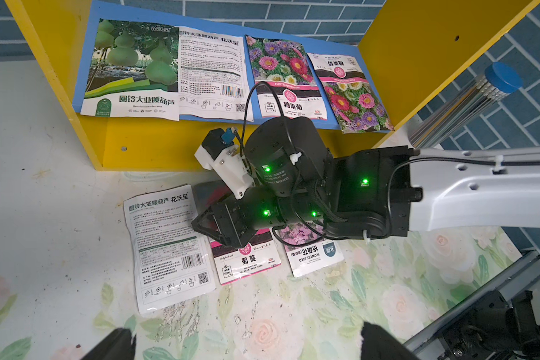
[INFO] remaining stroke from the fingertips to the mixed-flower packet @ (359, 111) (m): 0.369
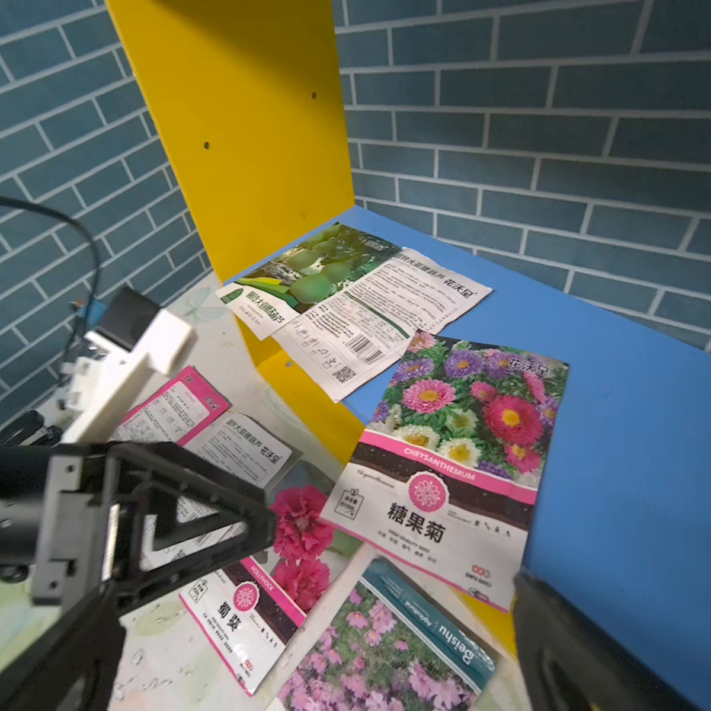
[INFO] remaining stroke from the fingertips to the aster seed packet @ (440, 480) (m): 0.137
